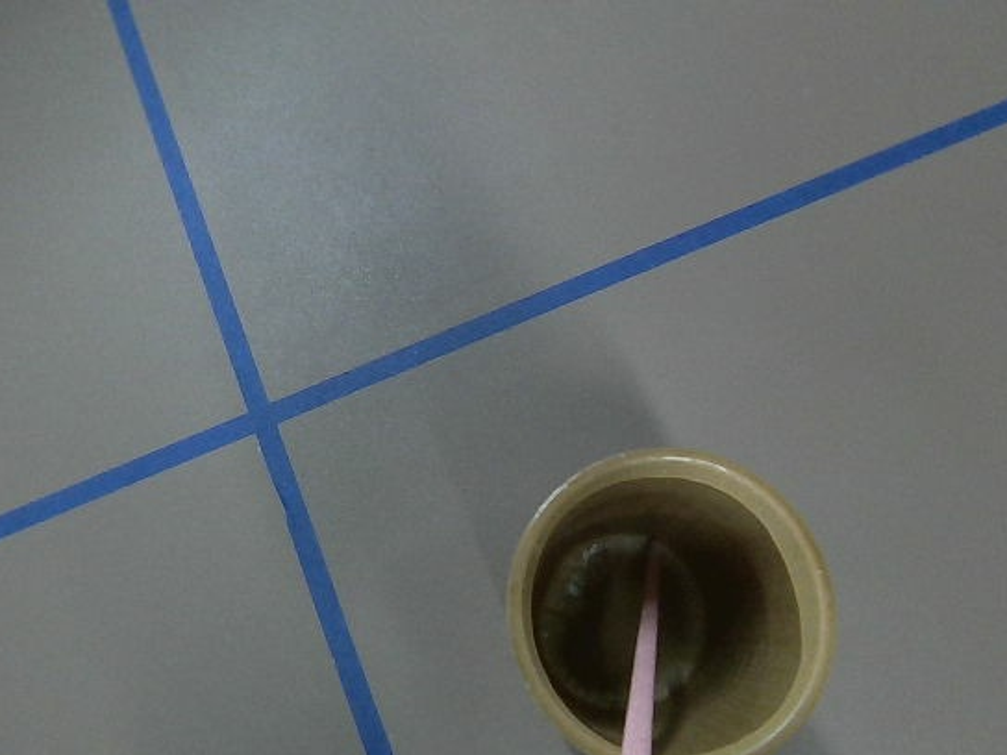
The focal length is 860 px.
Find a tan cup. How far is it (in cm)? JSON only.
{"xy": [567, 628], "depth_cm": 33.2}
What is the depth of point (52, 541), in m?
0.37
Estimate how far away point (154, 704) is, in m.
0.35
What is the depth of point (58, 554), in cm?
36.4
